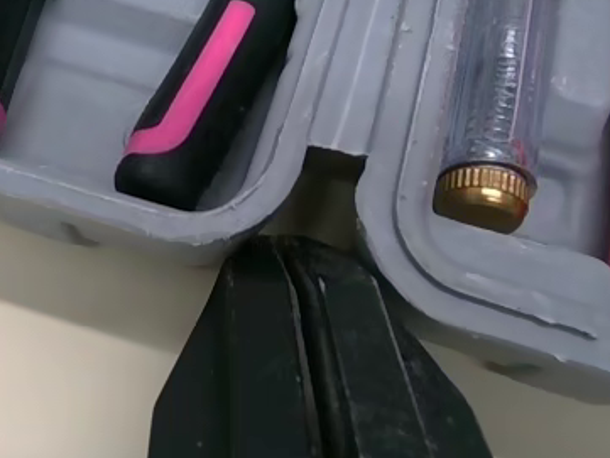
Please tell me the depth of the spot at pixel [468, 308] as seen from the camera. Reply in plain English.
The spot at pixel [468, 308] sits 8.1 centimeters from the camera.

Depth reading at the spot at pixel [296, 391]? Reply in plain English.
Relative to the camera, the spot at pixel [296, 391] sits at a depth of 6.4 centimeters.

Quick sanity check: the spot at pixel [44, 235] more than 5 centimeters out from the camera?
yes

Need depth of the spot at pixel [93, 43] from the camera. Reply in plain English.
Looking through the camera, the spot at pixel [93, 43] is about 10.4 centimeters away.

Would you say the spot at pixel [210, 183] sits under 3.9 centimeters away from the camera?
no

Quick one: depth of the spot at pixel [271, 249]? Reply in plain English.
The spot at pixel [271, 249] sits 8.9 centimeters from the camera.

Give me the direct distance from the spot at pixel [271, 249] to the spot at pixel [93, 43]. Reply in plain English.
The straight-line distance between the spot at pixel [271, 249] and the spot at pixel [93, 43] is 4.7 centimeters.

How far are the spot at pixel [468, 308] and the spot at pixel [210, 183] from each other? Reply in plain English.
The direct distance between the spot at pixel [468, 308] and the spot at pixel [210, 183] works out to 3.7 centimeters.

